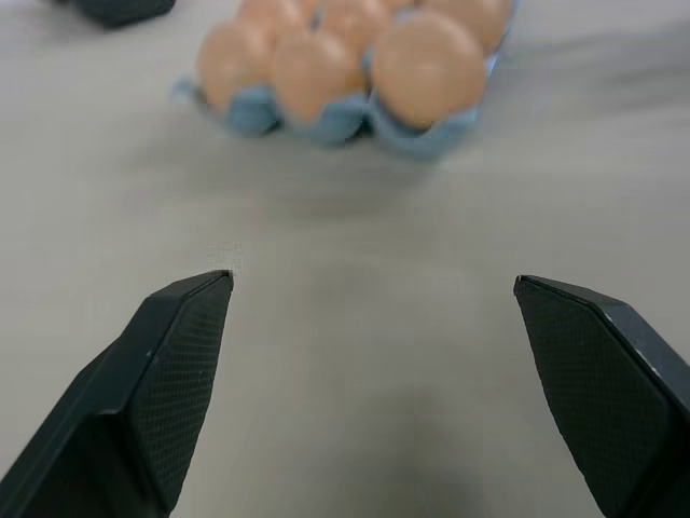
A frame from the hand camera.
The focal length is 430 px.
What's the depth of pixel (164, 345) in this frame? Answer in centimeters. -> 6.5
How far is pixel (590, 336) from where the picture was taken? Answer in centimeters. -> 7.3
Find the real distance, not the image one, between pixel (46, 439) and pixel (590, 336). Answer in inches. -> 3.3
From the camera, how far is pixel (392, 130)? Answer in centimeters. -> 18.1
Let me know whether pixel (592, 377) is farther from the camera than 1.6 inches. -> Yes.
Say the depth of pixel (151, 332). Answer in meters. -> 0.067
